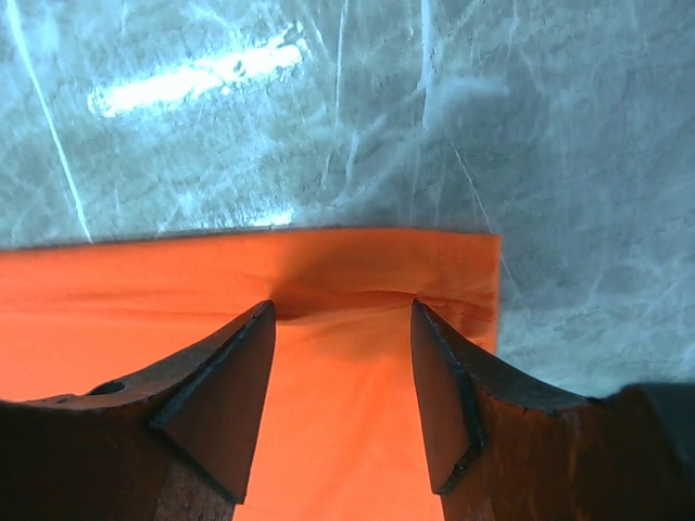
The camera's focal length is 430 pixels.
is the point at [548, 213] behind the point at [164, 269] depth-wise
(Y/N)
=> N
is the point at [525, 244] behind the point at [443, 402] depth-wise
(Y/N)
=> Y
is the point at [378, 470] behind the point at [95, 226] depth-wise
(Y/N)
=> Y
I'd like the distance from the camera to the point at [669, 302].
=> 0.137 m
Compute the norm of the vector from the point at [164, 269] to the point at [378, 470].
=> 0.135 m
